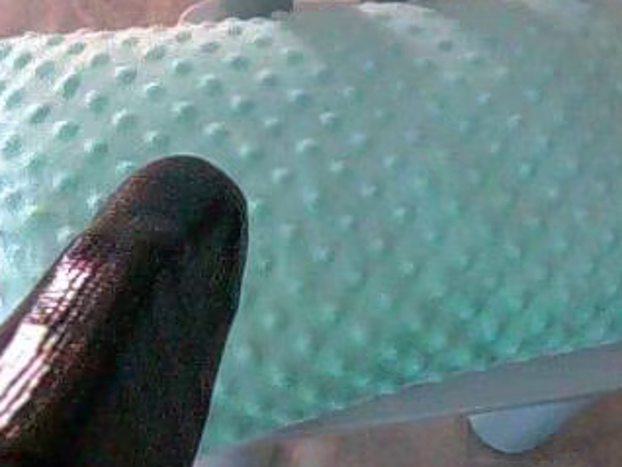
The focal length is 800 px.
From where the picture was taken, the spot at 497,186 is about 40.1cm away.
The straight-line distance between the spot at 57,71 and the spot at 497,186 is 23.5cm.
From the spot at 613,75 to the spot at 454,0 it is 10.4cm.
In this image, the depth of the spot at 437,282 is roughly 39.5cm.
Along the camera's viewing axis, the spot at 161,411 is 8.1cm out.
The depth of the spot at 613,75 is 42.6cm.
